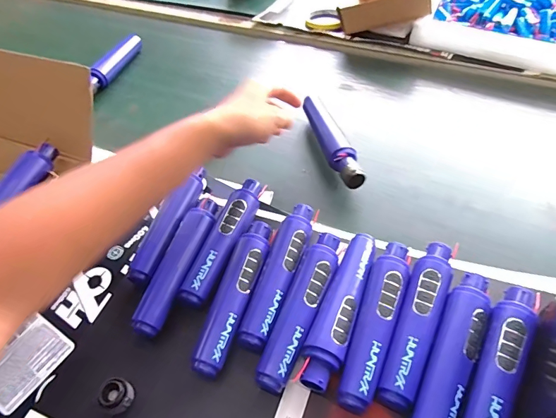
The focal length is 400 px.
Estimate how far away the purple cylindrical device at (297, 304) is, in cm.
41.5
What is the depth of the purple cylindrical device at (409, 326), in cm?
39.5
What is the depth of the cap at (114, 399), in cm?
37.8
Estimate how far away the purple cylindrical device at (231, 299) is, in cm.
43.0
